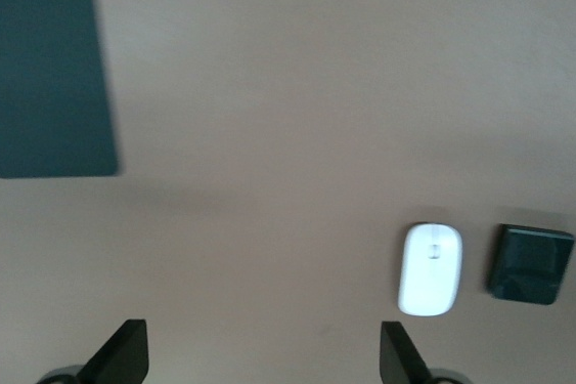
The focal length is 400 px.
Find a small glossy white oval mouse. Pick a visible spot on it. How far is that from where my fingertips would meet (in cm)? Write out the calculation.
Where the fingertips would meet: at (263, 342), depth ≈ 16.4 cm
Small glossy white oval mouse: at (434, 245), depth ≈ 42.3 cm
Forward = object depth - fingertip depth = 42.3 - 16.4 = 25.9 cm
Right of the fingertips ≈ 16.6 cm
Down from the fingertips ≈ -0.6 cm
Total distance = √(forward² + right² + down²) = √(25.9² + 16.6² + (-0.6)²) = 30.8 cm
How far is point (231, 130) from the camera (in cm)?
42.7
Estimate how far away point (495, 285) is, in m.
0.438
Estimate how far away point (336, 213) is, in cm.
44.3
